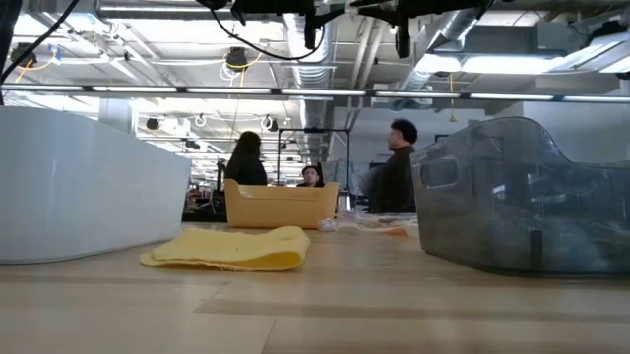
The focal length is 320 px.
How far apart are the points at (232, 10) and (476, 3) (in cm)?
40.4
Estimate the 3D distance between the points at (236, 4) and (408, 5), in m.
0.295
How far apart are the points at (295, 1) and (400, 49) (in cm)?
19.8
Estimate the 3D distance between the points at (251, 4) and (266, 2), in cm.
2.6
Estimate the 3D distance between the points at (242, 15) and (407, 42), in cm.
28.8
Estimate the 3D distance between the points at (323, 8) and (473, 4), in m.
0.250
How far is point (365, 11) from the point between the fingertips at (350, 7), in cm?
2.9
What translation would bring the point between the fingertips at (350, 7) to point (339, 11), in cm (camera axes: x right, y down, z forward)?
-1.8, -0.7, 2.6
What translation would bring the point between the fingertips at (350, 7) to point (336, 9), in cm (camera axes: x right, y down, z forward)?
-2.4, -0.8, 2.1
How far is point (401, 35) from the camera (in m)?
0.569
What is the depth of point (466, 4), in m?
0.514
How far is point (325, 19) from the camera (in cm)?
57.7
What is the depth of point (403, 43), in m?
0.552
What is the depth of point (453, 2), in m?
0.510
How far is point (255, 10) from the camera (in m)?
0.569
